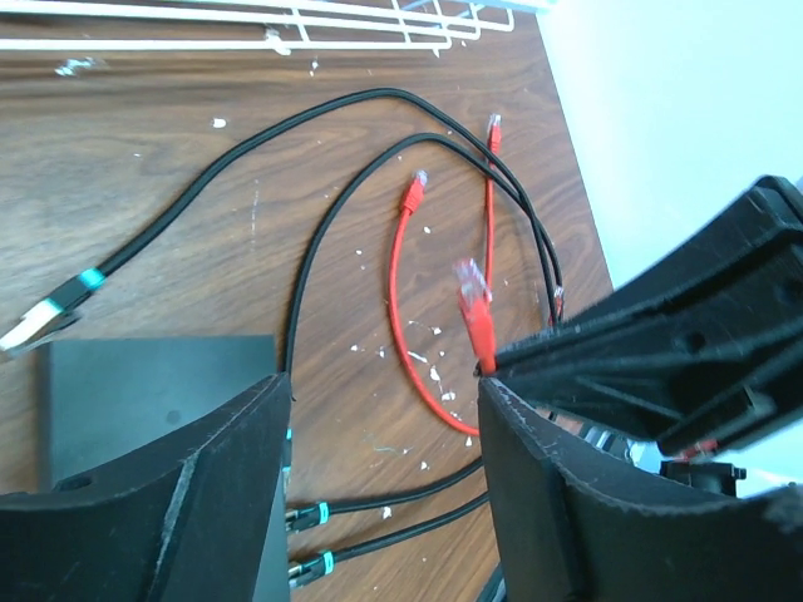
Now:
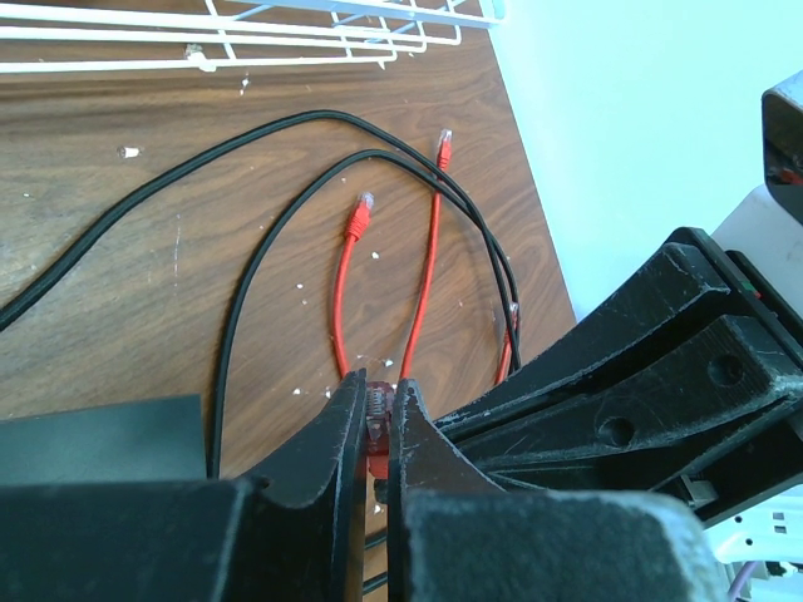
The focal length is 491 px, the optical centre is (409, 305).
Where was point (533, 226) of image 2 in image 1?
[578, 214]
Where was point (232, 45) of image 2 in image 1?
[305, 27]
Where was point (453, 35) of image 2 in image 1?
[506, 20]
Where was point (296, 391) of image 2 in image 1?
[354, 348]
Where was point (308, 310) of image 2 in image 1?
[365, 275]
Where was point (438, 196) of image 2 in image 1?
[489, 177]
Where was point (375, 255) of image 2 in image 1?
[427, 229]
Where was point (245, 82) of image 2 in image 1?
[314, 64]
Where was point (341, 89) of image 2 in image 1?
[399, 74]
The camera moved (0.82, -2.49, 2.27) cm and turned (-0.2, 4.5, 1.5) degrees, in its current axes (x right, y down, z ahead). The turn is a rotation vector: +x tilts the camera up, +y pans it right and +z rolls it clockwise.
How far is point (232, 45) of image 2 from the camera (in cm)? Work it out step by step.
In image 1: (305, 27)
Lens distortion: small
Corrected for the turn = (305, 27) rotated by (0.2, -4.5, -1.5) degrees = (256, 22)
Shift in x = 256 - 232 = 24 px
Pixels from centre = 256 - 409 = -153 px
Depth = (focal length * move right - pixels from centre * move ahead) / shift = (491 * 0.82 - (-153) * 2.27) / 24 = (402.62 - (-347.31)) / 24 = 749.93 / 24 = 31.2 cm
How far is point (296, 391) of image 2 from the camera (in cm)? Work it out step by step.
In image 1: (354, 348)
Lens distortion: small
Corrected for the turn = (354, 348) rotated by (0.2, -4.5, -1.5) degrees = (316, 349)
Shift in y = 349 - 391 = -42 px
Pixels from centre = 349 - 305 = 44 px
Depth = (focal length * move down - pixels from centre * move ahead) / shift = (491 * (-2.49) - 44 * 2.27) / (-42) = (-1222.59 - 99.88) / (-42) = -1322.47 / (-42) = 31.5 cm
